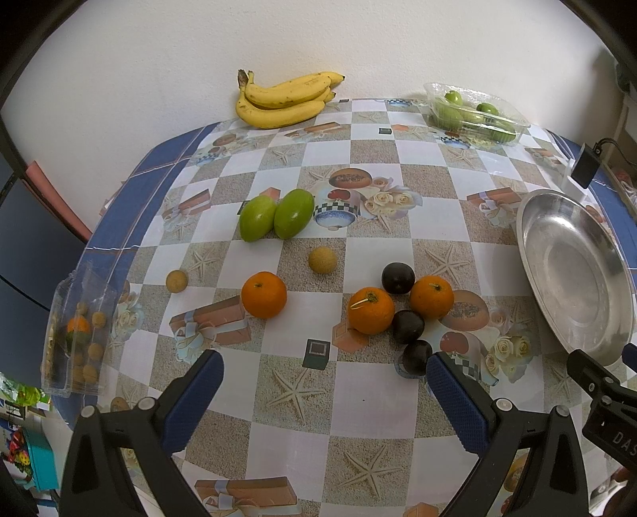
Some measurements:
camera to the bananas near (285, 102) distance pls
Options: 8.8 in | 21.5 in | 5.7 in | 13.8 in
13.8 in

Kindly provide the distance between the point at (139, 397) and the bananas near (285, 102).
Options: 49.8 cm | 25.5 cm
49.8 cm

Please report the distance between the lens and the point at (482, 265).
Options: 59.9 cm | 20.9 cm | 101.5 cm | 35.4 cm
20.9 cm

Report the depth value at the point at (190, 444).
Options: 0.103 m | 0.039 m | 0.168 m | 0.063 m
0.168 m

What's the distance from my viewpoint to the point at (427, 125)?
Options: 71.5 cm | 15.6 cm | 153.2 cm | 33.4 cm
33.4 cm

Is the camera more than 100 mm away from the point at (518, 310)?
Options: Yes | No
Yes

